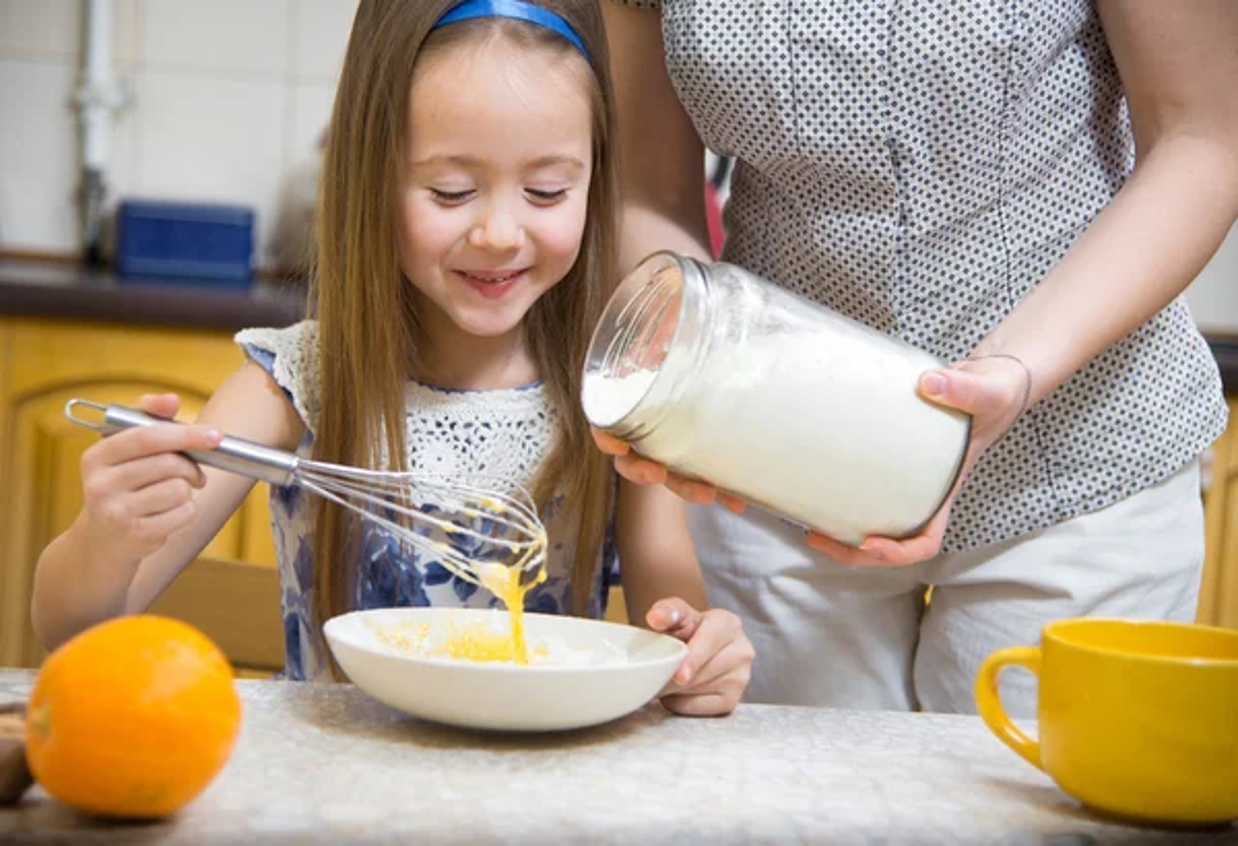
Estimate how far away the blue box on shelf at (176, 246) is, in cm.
213.9
